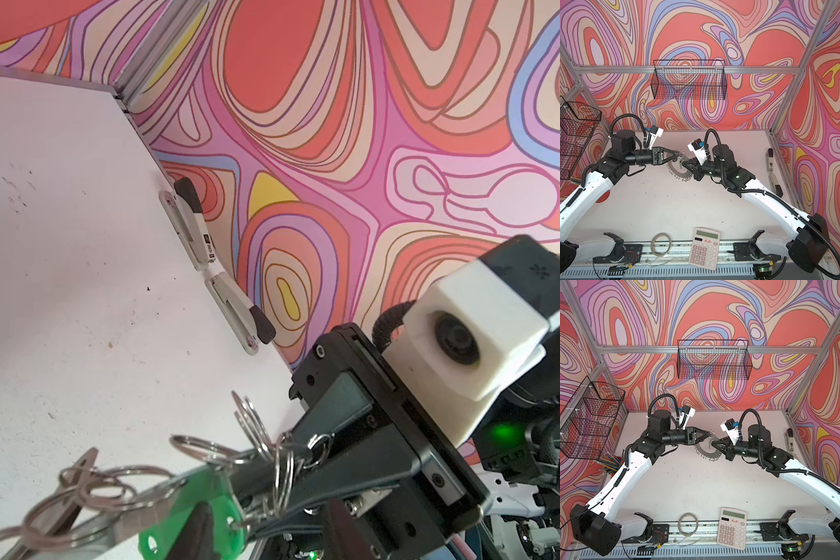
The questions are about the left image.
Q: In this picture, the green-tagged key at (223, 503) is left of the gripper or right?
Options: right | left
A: left
